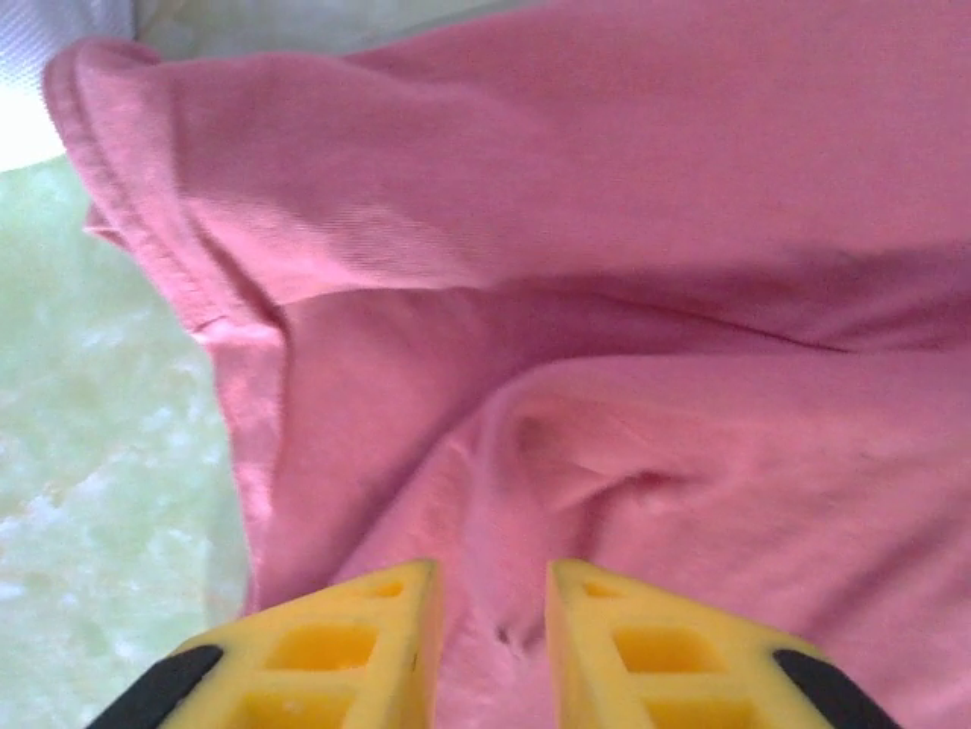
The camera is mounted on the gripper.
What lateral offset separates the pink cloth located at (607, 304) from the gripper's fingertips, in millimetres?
31 millimetres to the right
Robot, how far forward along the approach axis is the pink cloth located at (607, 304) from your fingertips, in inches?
3.3 inches
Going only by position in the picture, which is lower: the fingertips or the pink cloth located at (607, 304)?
the fingertips
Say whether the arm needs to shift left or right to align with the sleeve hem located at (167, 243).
left
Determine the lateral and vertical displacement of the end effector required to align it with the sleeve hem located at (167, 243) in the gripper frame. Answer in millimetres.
89 millimetres to the left and 22 millimetres up
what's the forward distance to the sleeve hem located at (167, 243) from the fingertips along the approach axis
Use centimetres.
8.6 centimetres
